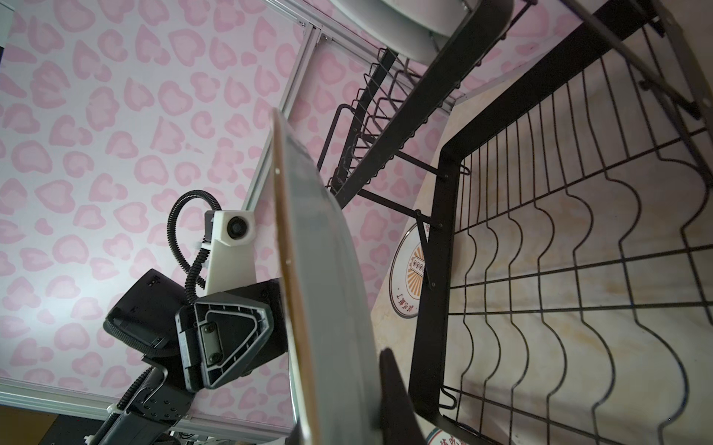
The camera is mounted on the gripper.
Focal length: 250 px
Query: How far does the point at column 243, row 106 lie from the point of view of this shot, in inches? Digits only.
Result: 24.3
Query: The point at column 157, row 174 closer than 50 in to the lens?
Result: yes
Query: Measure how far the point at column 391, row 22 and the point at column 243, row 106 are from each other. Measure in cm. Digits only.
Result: 59.4
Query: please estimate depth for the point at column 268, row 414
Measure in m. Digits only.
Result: 0.750
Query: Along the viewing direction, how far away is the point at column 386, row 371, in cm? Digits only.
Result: 8.0
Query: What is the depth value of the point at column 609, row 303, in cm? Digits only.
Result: 21.5
